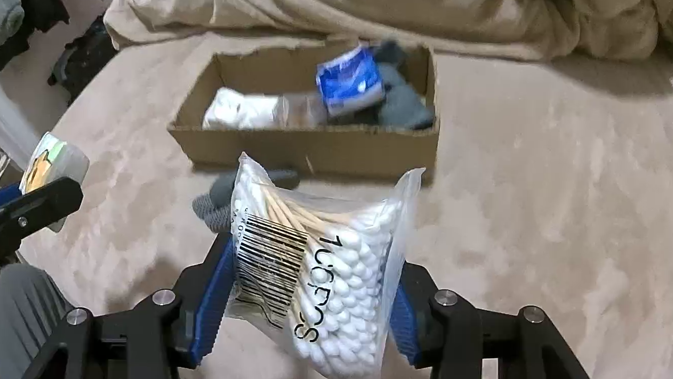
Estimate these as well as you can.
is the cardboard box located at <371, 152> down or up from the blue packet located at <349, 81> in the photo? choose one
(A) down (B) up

(A)

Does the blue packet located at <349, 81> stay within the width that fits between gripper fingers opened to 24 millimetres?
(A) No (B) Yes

(A)

